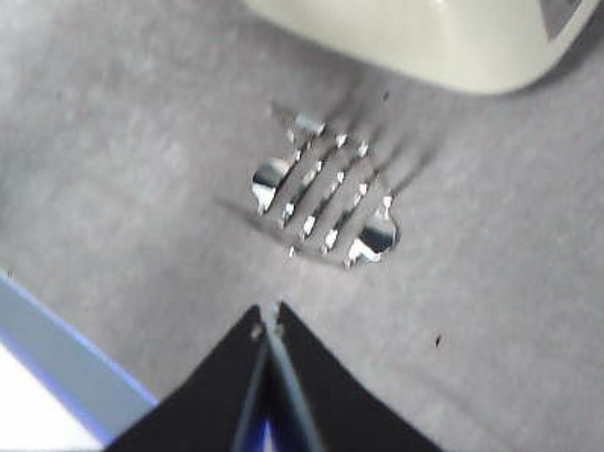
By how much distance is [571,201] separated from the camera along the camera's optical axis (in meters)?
0.39

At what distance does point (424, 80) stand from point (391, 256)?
0.12 m

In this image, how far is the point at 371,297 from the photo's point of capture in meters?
0.41

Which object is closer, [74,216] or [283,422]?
[283,422]

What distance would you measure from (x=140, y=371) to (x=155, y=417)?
1.300 ft

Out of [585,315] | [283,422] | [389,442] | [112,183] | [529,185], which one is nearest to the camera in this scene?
[389,442]

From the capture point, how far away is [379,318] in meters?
0.41

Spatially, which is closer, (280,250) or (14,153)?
(280,250)

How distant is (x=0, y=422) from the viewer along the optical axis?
506 millimetres

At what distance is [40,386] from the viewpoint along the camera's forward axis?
19.70 inches

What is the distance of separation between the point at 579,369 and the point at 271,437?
0.28 m

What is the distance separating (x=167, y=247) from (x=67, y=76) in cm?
20.6

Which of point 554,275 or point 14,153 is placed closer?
point 554,275

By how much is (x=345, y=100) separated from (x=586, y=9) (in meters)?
0.15

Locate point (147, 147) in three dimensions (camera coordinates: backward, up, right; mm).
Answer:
(-522, 61, -120)

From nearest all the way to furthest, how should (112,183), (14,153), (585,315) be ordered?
(585,315) < (112,183) < (14,153)

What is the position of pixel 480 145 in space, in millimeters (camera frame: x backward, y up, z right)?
(-415, 49, 107)

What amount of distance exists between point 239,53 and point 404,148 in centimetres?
15.9

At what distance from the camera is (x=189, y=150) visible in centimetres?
50.4

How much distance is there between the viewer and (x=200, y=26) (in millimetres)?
536

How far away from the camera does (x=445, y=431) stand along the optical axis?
378mm

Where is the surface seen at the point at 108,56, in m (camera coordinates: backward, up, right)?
(-0.569, 0.145, -0.165)

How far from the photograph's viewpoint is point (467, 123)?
423 millimetres
